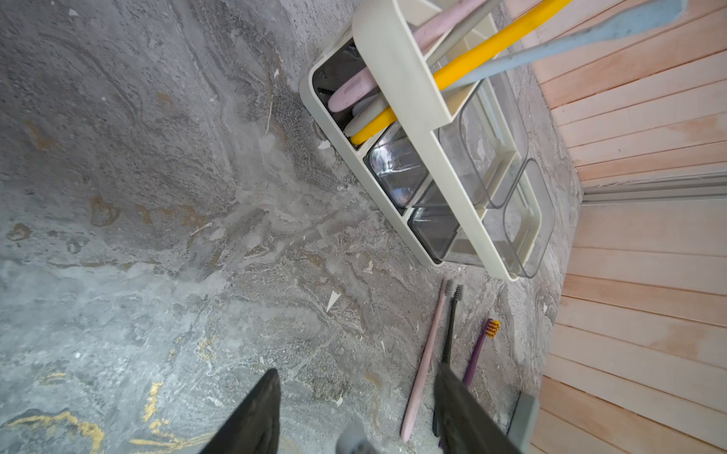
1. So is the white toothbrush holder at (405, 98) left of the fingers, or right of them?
Right.
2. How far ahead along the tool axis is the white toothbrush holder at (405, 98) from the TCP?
3.8 inches.
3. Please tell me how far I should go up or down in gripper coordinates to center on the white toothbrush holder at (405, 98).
3.4 inches up.
